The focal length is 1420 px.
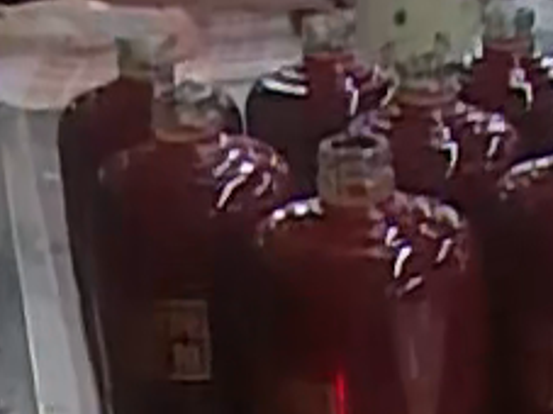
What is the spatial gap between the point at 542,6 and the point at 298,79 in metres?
0.55

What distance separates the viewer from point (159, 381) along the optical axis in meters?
0.57

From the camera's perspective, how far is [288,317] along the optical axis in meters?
0.53

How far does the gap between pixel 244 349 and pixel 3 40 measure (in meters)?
0.93

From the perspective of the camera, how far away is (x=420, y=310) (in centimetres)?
49.1

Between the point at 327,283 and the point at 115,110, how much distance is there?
0.21m

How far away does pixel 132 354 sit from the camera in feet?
1.84

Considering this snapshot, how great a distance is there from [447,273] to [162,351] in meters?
0.13

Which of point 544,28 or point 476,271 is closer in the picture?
point 476,271

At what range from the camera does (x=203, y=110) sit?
0.58 metres

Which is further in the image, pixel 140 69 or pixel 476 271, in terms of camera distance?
pixel 140 69

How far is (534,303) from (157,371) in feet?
0.51

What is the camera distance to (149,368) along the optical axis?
563mm

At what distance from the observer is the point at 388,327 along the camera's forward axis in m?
0.50

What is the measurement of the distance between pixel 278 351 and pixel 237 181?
0.07 meters

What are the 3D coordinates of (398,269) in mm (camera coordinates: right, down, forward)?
(41, 21, 478)

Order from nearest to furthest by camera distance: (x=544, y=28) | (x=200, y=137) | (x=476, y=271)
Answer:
(x=476, y=271), (x=200, y=137), (x=544, y=28)

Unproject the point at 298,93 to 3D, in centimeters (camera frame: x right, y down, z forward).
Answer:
(1.1, -5.7, 72.8)

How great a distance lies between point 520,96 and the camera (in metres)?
0.69

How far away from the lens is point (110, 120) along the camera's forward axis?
27.19 inches

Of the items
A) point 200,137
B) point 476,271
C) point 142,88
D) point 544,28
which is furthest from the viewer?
point 544,28

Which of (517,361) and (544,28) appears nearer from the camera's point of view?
(517,361)

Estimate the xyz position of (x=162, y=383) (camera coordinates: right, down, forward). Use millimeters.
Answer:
(-45, 70, 565)
